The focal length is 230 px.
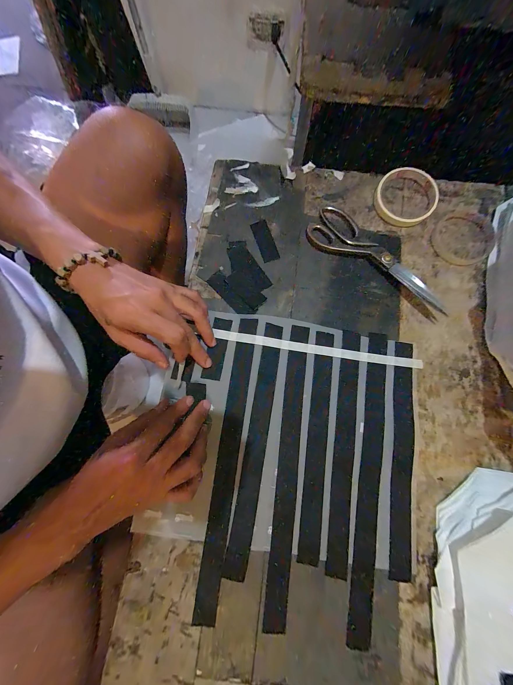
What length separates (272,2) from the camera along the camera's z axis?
60.6 centimetres

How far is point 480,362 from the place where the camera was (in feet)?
1.018

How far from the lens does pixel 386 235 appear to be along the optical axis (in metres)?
0.347

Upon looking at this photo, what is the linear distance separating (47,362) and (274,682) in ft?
1.391

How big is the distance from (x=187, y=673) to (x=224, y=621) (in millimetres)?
58

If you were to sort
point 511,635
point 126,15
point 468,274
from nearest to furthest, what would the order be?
point 511,635 → point 468,274 → point 126,15

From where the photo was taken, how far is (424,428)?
0.964 ft

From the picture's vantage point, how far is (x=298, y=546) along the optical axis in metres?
0.263

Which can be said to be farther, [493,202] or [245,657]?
[493,202]

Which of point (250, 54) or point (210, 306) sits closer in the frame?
point (210, 306)

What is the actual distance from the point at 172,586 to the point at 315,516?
0.579 ft

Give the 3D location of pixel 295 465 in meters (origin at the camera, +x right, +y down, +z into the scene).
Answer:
(0.051, 0.160, 0.295)

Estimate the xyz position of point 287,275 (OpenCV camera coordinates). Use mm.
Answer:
(46, -99, 332)

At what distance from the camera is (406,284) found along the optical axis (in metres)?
0.324

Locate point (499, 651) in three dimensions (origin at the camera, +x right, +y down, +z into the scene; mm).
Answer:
(242, 308, 226)

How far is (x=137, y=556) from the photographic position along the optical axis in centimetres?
25.4

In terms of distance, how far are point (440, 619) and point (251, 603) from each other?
20.3cm

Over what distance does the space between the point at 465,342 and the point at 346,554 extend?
31.5 centimetres

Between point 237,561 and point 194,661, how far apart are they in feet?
0.330

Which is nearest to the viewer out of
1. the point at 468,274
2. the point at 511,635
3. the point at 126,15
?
the point at 511,635

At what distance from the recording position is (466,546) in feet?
0.814

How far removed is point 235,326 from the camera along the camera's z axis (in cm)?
31.3
